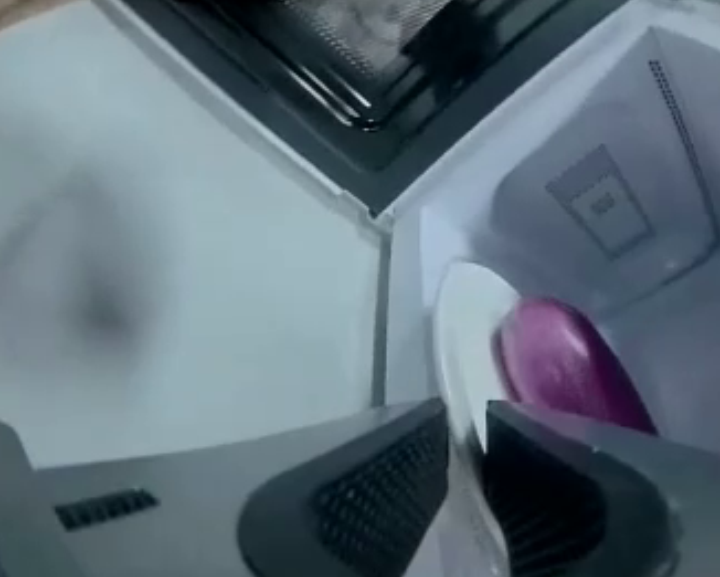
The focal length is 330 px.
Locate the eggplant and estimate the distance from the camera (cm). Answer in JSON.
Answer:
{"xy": [557, 361], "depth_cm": 12.5}

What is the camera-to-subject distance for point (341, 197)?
0.233 metres

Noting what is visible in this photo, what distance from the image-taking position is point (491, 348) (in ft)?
0.453

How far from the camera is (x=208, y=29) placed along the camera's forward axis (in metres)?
0.175

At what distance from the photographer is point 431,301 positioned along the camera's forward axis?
17.3cm

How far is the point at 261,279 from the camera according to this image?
0.595ft

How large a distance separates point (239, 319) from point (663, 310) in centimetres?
37.4

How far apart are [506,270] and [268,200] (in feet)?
0.578

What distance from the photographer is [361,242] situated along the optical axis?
0.791 ft

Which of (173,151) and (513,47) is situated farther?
(173,151)

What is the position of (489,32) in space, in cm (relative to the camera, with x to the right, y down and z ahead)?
(6.0, -13.6, 13.6)

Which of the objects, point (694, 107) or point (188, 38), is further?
point (188, 38)

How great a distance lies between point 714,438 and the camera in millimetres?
177

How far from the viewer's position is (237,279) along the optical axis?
17.3 centimetres

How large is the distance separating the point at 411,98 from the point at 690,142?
0.192 m

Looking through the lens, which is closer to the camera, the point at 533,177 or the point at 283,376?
the point at 283,376

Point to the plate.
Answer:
[462, 345]

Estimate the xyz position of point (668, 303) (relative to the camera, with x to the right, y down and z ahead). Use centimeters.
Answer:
(31.0, 2.8, 24.8)

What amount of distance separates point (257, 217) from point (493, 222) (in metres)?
0.153
